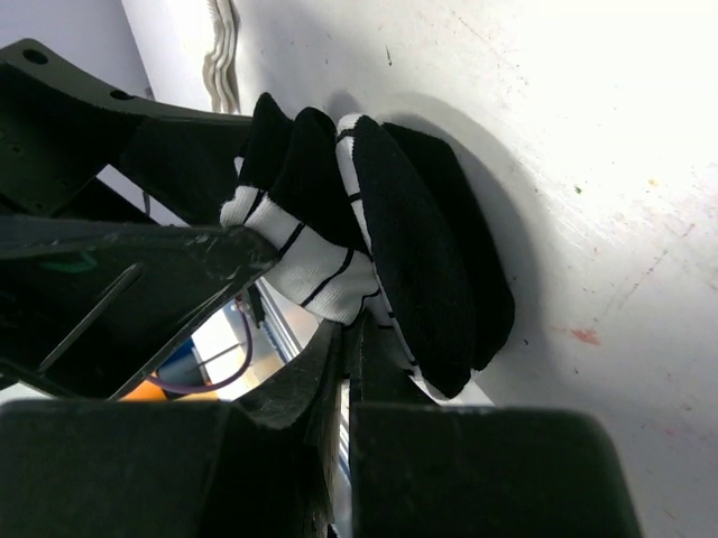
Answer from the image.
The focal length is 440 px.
> What depth would a depth sensor at the camera report for the surface at (255, 497)?
4.2 cm
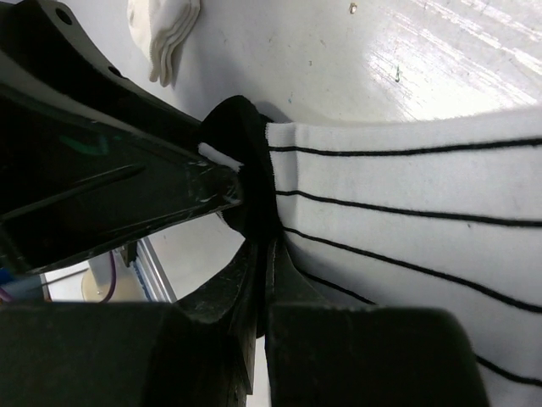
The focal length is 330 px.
> What depth would a depth sensor at the camera report for the surface at (139, 270)?
40.5 cm
